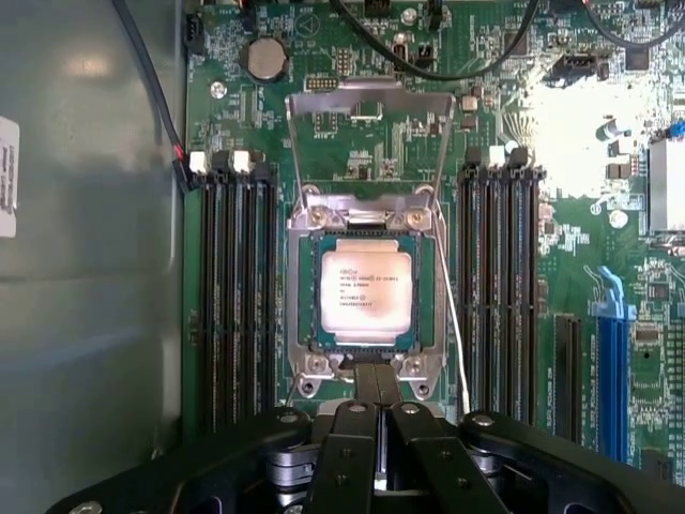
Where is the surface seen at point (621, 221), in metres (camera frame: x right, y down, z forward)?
(0.134, -0.020, 0.200)

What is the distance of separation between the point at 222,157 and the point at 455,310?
13.0cm

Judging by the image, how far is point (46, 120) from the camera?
0.395 ft

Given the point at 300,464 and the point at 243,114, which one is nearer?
the point at 300,464

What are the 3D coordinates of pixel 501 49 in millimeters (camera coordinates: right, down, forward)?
(78, -104, 204)

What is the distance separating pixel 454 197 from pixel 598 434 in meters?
0.13

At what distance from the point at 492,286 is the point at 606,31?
12.7 cm

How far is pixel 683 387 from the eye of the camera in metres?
0.20

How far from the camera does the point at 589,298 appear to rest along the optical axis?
202mm

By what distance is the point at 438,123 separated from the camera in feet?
0.68

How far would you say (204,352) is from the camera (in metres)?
0.21

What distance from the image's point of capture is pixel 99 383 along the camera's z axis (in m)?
0.15

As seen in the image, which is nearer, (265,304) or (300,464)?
(300,464)

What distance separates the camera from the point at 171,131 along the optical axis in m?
0.19

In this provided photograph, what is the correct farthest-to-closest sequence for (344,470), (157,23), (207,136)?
(207,136) > (157,23) > (344,470)

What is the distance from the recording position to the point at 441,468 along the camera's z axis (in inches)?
3.16

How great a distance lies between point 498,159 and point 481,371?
98mm
